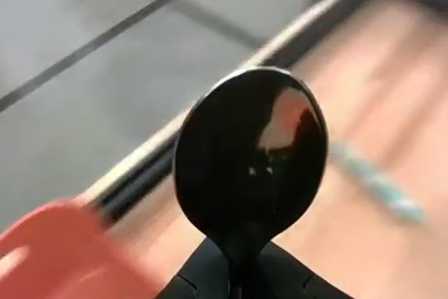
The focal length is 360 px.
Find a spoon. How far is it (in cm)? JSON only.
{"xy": [251, 145], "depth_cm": 7.9}
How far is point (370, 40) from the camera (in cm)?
40.3
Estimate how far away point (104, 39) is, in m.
1.897
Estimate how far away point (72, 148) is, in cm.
153.4
